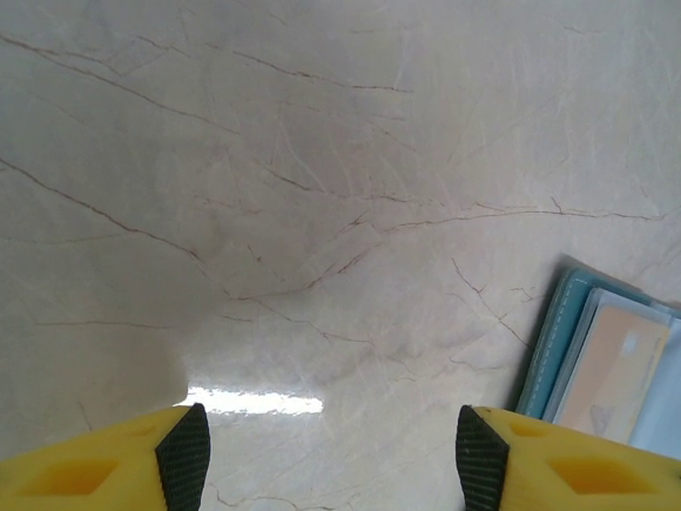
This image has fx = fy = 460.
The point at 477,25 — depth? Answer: 0.118 meters
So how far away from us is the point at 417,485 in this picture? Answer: 0.146 meters
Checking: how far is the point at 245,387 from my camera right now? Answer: 0.109 meters
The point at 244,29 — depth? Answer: 0.091 meters
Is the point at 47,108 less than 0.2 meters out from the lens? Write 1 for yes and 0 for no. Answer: 1
